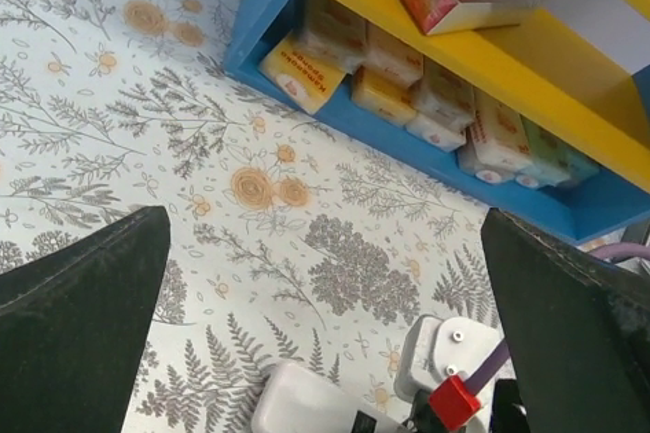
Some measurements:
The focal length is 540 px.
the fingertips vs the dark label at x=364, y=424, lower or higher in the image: higher
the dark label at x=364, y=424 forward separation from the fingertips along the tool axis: 15 mm
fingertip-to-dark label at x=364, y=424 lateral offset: 25 mm right
